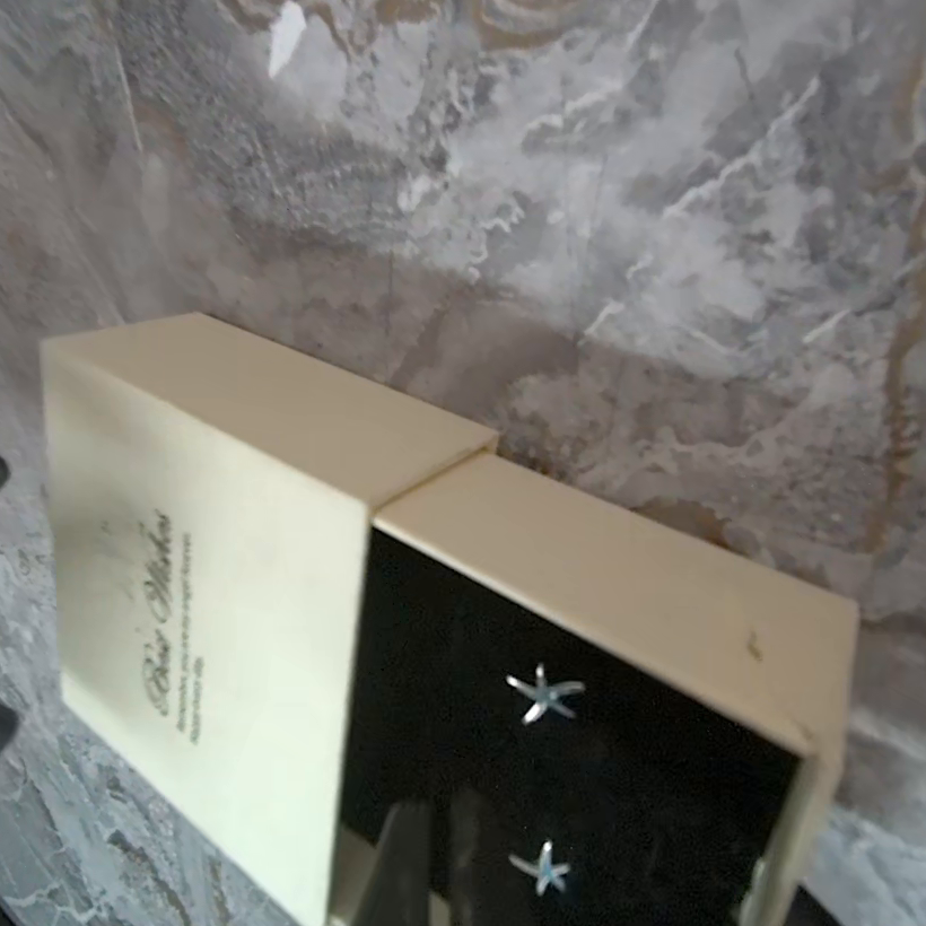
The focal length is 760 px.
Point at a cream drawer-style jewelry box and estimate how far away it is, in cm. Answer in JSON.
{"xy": [321, 582], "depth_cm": 10.8}
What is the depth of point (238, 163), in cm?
15.1
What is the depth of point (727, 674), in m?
0.084
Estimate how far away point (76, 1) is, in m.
0.171
